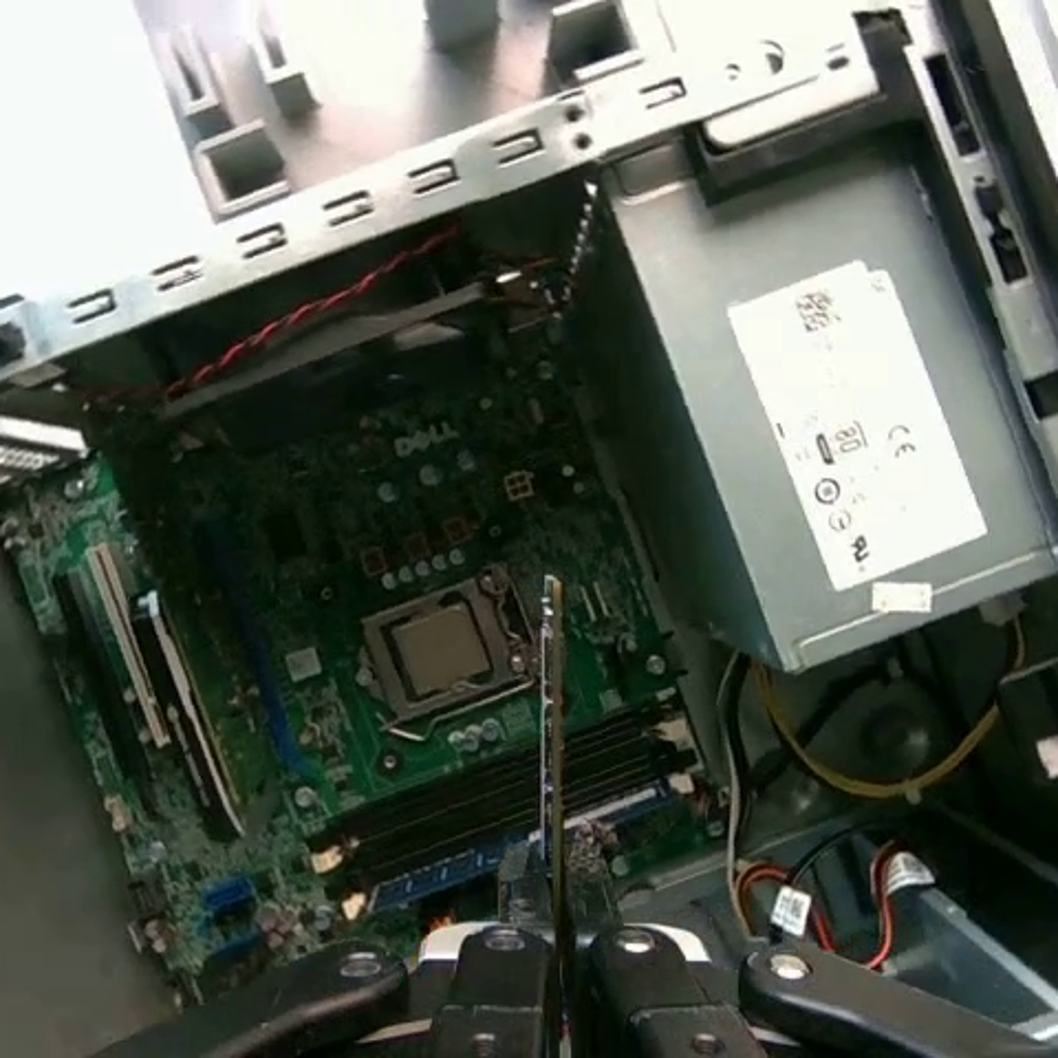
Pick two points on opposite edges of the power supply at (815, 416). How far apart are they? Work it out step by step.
Real span ~ 11.9 cm
Opposite edges: (739, 194), (889, 632)
Span in the image = sqrt((889 - 739)**2 + (632 - 194)**2) = 463 px
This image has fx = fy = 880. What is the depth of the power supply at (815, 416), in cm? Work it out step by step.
Depth = focal length * real span / span in the image = 880 * 11.9 / 463 = 22.6 cm
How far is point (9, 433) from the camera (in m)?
0.301
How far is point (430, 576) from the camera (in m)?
0.365
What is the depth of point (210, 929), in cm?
36.2
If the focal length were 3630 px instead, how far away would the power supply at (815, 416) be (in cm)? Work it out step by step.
Depth = focal length * real span / span in the image = 3630 * 11.9 / 463 = 93.3 cm
